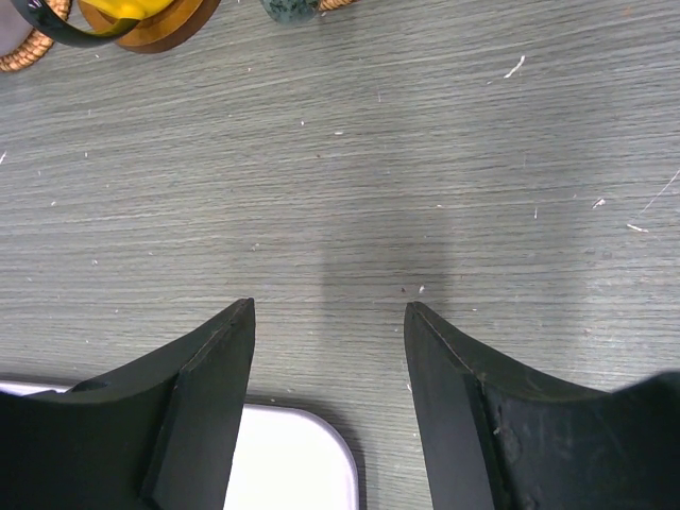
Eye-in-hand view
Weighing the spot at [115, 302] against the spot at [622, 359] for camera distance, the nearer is the spot at [622, 359].
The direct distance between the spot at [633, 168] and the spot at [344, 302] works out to 14.4 cm.
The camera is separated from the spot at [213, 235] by 24.2 cm.
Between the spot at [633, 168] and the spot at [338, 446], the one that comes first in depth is the spot at [633, 168].
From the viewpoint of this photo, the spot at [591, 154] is 18.2 cm away.
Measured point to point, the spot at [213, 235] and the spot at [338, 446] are 13.4 cm apart.
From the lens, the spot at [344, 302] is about 21.8 cm away.
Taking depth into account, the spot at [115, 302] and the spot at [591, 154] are 27.6 cm apart.
